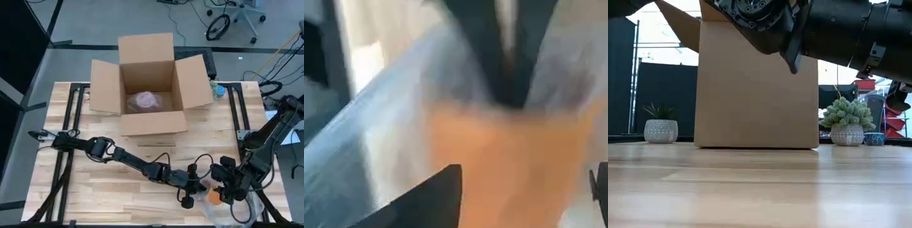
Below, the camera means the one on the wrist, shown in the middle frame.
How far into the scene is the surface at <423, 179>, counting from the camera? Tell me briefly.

The surface at <423, 179> sits about 25.5 centimetres away.

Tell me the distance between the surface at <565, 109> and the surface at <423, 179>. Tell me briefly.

They're about 12.2 centimetres apart.

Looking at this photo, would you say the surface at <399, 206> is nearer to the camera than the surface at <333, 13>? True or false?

True

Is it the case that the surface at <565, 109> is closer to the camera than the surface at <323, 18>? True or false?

True

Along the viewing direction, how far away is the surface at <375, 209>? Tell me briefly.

I'd say 27.2 centimetres.

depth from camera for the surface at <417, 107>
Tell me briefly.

Roughly 26.0 centimetres.

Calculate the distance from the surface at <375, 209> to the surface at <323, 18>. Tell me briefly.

About 17.5 centimetres apart.

